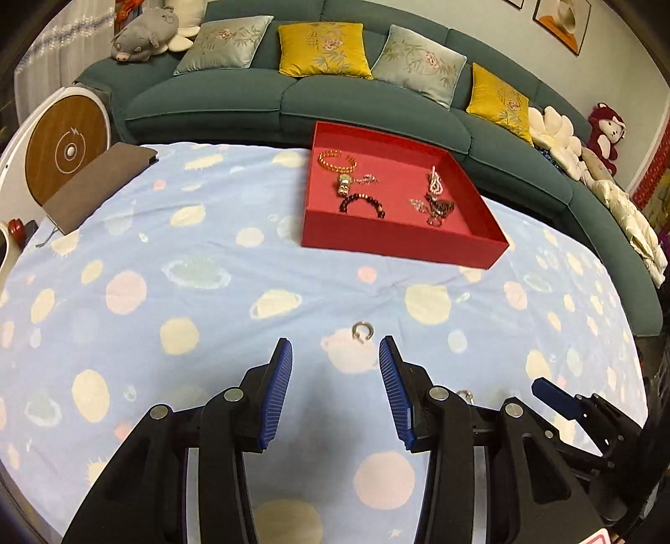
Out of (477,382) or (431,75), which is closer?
(477,382)

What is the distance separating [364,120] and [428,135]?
23.7 centimetres

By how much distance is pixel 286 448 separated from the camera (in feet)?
0.500

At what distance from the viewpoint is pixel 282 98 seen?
718 millimetres

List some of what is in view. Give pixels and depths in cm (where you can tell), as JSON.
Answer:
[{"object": "gold bracelet", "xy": [337, 161]}, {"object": "brown notebook", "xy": [101, 184]}, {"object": "red tray", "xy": [398, 243], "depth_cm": 25.9}, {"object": "dark bead bracelet", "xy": [362, 204]}, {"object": "silver ring", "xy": [362, 331]}]

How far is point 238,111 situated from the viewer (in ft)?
2.337

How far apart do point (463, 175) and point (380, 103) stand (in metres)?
0.616

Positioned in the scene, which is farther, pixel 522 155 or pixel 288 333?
pixel 522 155

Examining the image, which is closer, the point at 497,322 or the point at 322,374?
the point at 322,374

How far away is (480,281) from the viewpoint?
284mm

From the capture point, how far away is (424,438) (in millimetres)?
64

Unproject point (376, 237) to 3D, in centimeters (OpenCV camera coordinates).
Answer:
(3.9, -4.3, 25.2)

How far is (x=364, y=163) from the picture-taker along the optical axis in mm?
392

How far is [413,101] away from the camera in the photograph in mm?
818

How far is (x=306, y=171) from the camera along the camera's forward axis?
346 millimetres

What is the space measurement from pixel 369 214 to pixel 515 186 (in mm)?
957

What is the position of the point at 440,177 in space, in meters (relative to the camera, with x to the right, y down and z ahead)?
(0.185, -0.185, 0.411)

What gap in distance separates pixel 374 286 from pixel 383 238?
0.049m
